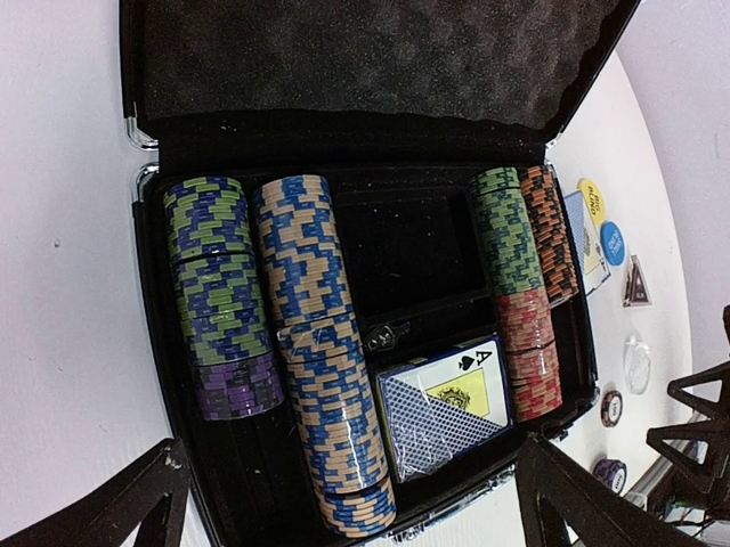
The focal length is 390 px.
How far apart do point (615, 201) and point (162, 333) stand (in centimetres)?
47.8

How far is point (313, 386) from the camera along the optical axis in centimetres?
16.7

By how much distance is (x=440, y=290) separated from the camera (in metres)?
0.25

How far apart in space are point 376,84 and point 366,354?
0.15 meters

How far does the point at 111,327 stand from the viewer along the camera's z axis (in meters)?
0.17

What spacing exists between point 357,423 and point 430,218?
0.14 metres

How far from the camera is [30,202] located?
159 millimetres

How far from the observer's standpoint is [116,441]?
16.0 centimetres

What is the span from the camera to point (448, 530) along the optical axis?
22.9 cm

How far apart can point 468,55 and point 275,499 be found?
273 millimetres

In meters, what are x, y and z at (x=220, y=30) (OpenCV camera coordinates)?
(-0.057, -0.102, 0.139)

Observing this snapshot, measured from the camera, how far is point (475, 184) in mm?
244

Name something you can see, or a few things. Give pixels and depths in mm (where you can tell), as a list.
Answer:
- blue-backed card deck (445, 416): 211 mm
- yellow disc (590, 196)

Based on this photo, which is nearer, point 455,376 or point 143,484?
point 143,484

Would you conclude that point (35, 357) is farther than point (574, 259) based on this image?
No

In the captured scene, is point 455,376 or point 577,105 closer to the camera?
point 455,376

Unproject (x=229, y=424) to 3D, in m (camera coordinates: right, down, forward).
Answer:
(-0.062, 0.079, 0.178)

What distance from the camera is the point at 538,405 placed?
0.741 ft
